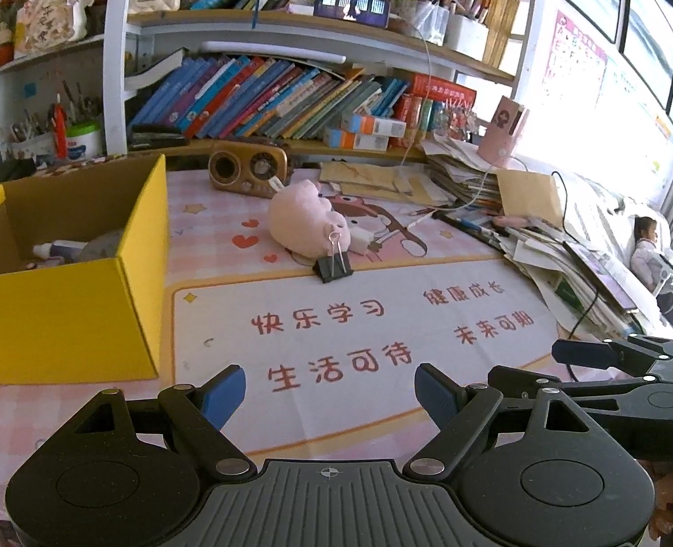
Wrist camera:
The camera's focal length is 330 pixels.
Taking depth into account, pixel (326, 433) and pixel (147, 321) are 157 mm apart.
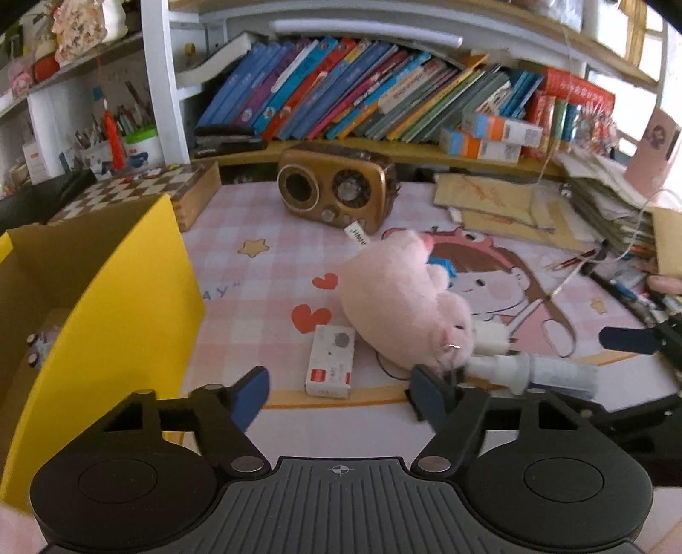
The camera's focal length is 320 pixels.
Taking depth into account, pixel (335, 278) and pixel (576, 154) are 517 mm apart.
